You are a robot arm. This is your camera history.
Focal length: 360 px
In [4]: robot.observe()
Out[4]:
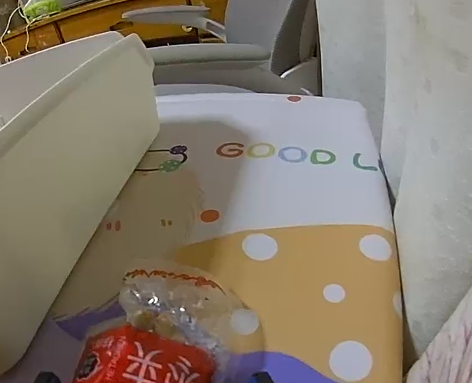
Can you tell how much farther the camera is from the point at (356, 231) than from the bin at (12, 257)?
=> approx. 6.2cm
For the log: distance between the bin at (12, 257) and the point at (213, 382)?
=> approx. 9.2cm
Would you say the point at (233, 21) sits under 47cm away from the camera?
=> no
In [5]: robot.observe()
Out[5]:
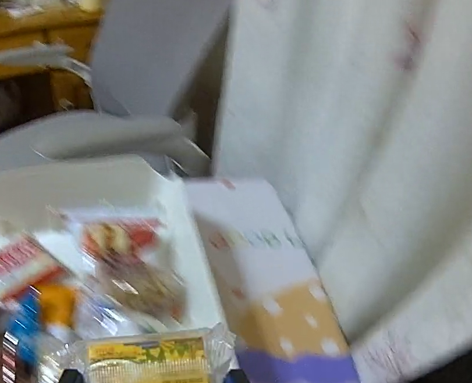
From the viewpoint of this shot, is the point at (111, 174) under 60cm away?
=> yes
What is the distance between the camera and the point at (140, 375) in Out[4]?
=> approx. 9.3cm
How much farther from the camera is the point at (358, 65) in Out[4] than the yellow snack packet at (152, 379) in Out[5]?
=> 25.7cm
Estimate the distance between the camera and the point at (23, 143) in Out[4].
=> approx. 12.4cm
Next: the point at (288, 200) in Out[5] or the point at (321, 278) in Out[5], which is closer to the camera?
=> the point at (321, 278) in Out[5]
